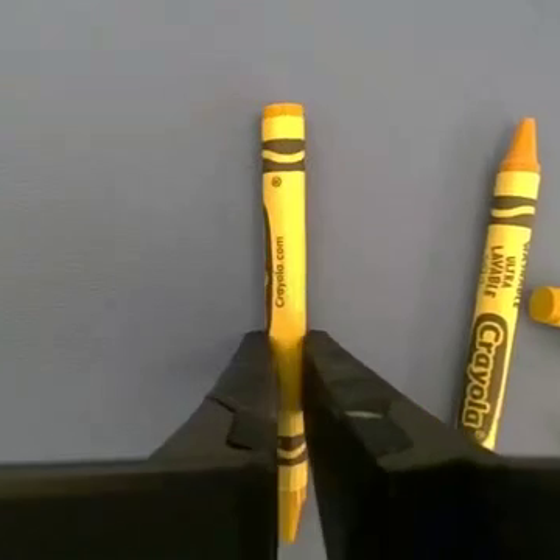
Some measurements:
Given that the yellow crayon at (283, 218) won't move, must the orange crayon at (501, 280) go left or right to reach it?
left

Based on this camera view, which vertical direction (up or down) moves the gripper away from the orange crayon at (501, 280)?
down

